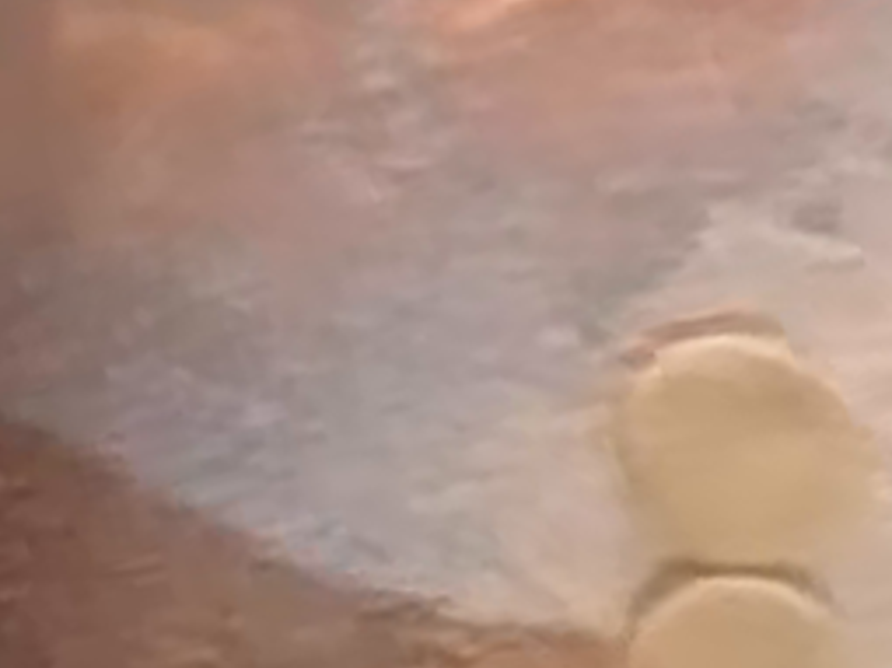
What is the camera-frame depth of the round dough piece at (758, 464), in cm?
54.5
